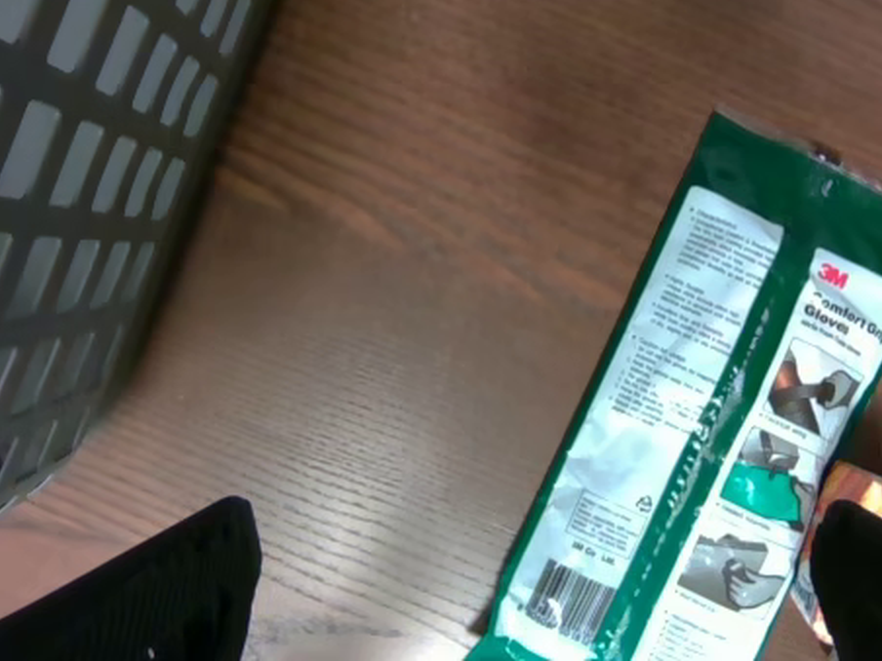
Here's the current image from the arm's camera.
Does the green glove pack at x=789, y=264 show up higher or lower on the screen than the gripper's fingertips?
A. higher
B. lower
A. higher
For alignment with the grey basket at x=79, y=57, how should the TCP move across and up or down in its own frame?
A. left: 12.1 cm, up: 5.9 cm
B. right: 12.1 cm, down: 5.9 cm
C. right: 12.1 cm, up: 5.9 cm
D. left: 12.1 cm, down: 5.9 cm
A. left: 12.1 cm, up: 5.9 cm
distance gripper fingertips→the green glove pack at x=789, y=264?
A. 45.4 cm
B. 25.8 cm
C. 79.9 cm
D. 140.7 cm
B. 25.8 cm
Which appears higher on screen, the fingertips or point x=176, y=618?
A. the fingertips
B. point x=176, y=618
A. the fingertips
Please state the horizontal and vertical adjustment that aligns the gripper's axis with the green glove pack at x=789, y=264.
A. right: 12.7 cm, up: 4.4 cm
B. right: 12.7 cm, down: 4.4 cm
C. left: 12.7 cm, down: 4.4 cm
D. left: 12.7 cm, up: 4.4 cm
B. right: 12.7 cm, down: 4.4 cm
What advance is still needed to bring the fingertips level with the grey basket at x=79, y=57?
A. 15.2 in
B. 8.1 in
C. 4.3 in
C. 4.3 in
